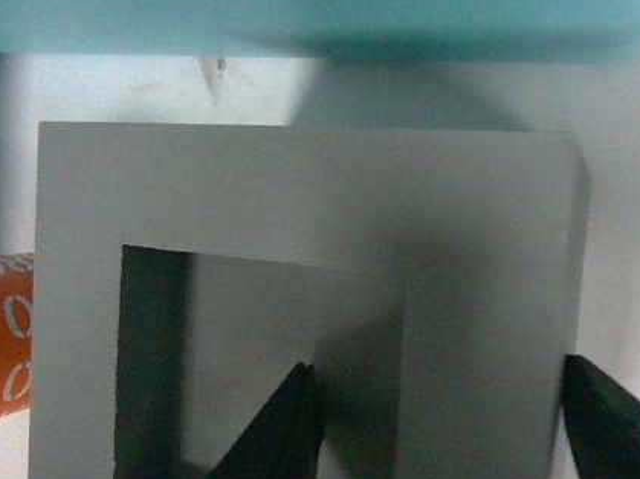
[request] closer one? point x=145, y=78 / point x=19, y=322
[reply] Point x=19, y=322
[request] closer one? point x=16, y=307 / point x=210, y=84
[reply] Point x=16, y=307
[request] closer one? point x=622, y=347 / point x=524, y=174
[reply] Point x=524, y=174
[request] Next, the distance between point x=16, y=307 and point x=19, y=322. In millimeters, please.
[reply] Roughly 4 millimetres
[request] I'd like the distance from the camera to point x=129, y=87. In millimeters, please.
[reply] Roughly 208 millimetres
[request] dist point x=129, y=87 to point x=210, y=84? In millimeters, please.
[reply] Roughly 33 millimetres
